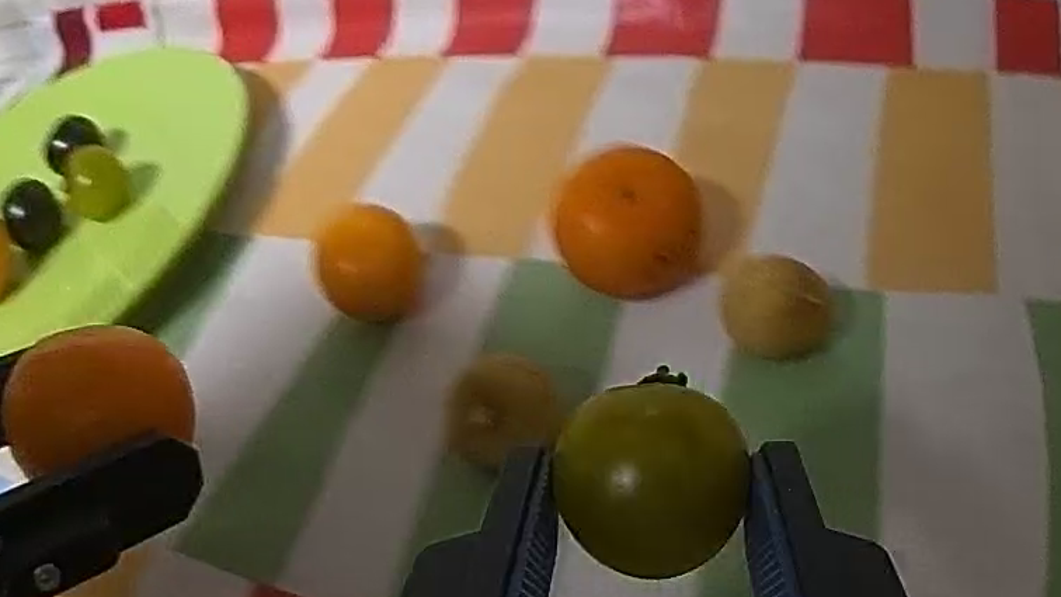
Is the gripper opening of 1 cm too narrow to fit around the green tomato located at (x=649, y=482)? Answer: Yep
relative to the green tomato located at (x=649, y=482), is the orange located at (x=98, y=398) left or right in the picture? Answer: Left
